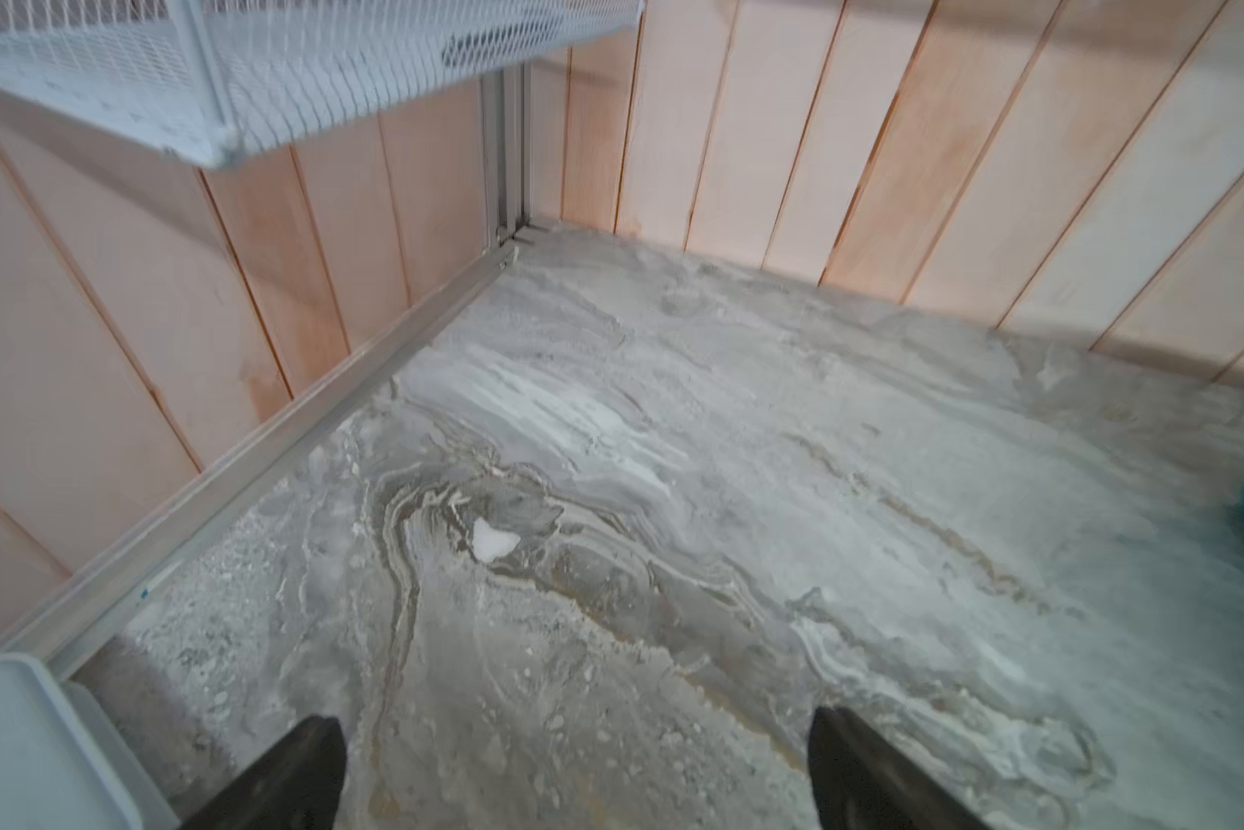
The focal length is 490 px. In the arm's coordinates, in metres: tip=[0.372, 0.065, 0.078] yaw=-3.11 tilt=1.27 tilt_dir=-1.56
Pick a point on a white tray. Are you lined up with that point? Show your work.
White tray: at (0, 768)
Going straight down, the gripper lands at: (566, 807)
Offset right in the picture ≈ -0.149 m
Offset up in the picture ≈ 0.003 m
Picture right, in the arm's axes = (cos(yaw), sin(yaw)) = (cos(-3.11), sin(-3.11)) = (-1.000, -0.032)
Picture up, in the arm's axes = (-sin(yaw), cos(yaw)) = (0.032, -1.000)
Move = offset right × picture right + offset up × picture up = -0.149 × (-1.000, -0.032) + 0.003 × (0.032, -1.000) = (0.149, 0.002) m
Goal = tip + move = (0.372, 0.065) + (0.149, 0.002) = (0.521, 0.067) m
Distance to move = √(0.149² + 0.002²) = 0.149 m
Lined up (within 0.02 m)? 0.149 ≥ 0.02, so no
